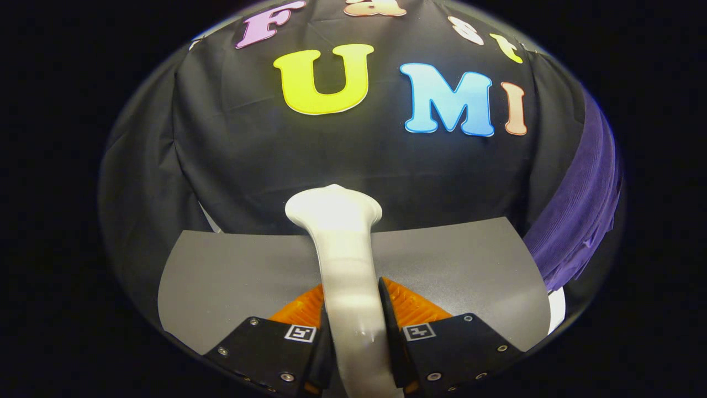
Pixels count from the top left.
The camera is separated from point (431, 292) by 14.6 cm.
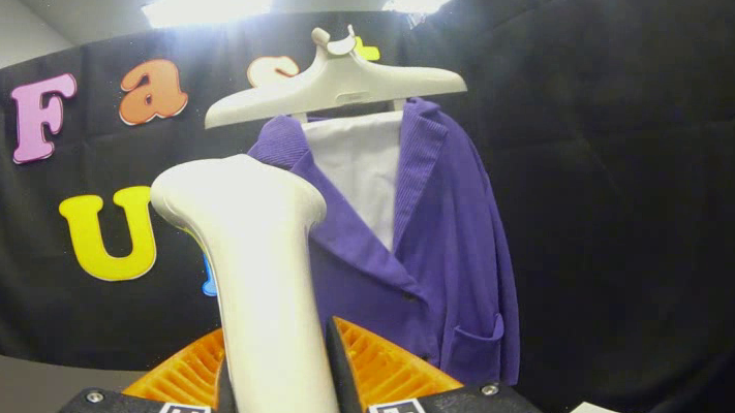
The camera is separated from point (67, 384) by 32.6 cm.
